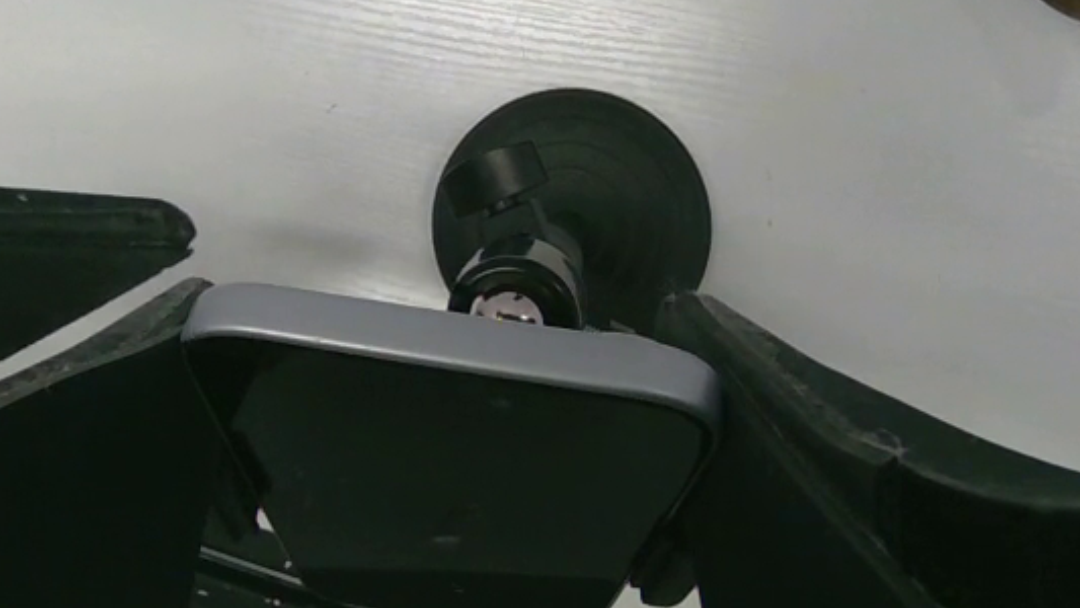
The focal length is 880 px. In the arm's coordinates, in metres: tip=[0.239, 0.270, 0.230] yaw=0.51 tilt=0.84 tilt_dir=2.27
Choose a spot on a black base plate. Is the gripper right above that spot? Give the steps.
Black base plate: pixel (623, 197)
Spot straight below the gripper: (448, 301)
Offset right in the picture: about 0.024 m
Offset up in the picture: about 0.007 m
Picture right, in the arm's axes = (cos(yaw), sin(yaw)) = (cos(0.51), sin(0.51)) = (0.873, 0.488)
Picture up, in the arm's axes = (-sin(yaw), cos(yaw)) = (-0.488, 0.873)
Move = offset right * picture right + offset up * picture up = 0.024 * (0.873, 0.488) + 0.007 * (-0.488, 0.873) = (0.018, 0.018) m
Target = tip + move = (0.239, 0.270) + (0.018, 0.018) = (0.257, 0.288) m
Distance to move = sqrt(0.018^2 + 0.018^2) = 0.025 m
Lined up (within 0.02 m)? 0.025 >= 0.02, so no
